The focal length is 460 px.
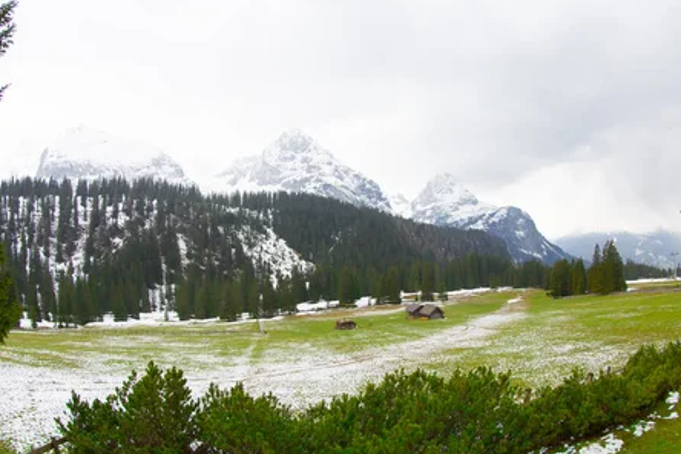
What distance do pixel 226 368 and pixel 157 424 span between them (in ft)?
102

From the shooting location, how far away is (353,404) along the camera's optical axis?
607 inches

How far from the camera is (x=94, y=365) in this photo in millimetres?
44603

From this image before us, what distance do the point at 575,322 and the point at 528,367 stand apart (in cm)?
2889

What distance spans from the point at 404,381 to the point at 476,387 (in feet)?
8.93

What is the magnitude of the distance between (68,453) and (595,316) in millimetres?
63270

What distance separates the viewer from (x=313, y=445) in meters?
13.5

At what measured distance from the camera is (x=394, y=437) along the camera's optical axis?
12793 millimetres

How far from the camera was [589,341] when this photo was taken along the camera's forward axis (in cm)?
4355

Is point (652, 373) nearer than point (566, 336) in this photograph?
Yes

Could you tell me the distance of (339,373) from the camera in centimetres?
3979

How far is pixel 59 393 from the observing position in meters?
30.9

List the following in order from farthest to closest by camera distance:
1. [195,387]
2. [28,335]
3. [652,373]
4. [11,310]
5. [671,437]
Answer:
[28,335] > [195,387] > [652,373] > [671,437] > [11,310]

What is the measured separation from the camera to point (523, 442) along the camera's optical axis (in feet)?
46.5

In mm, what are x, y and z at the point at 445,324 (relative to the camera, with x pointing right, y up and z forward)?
(18300, -17058, 79227)

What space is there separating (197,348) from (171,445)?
48.0m

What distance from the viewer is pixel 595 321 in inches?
2254

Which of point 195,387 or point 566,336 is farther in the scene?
point 566,336

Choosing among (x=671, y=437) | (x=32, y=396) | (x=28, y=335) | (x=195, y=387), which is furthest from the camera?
(x=28, y=335)

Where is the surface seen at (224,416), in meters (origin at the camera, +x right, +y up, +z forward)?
(-3.69, -6.05, 14.29)

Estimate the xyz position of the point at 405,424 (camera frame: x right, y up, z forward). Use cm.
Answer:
(193, -586, 1332)

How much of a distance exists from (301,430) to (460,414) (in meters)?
5.16

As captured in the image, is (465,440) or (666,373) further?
(666,373)
